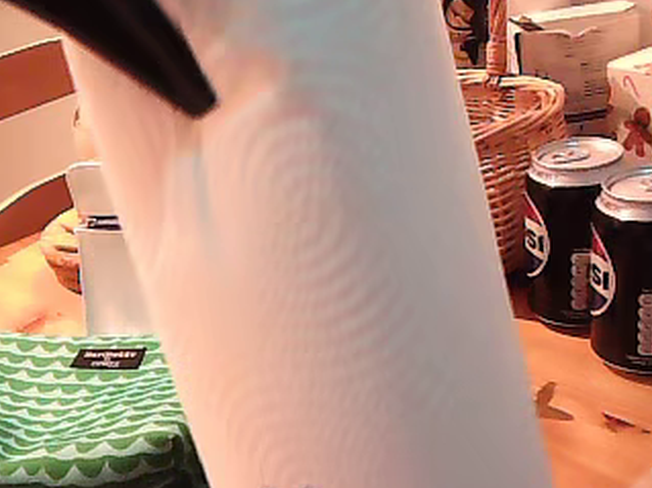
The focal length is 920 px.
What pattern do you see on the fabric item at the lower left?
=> It has rows of wavy, scalloped green and white stripes.
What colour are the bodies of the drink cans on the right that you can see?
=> The bodies of the drink cans are black.
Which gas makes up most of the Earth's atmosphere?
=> Nitrogen
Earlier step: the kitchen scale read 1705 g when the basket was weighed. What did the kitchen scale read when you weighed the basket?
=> The kitchen scale read 1705 g.
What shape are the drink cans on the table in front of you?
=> Cylindrical
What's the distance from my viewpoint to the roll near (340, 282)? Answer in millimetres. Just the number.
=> 218
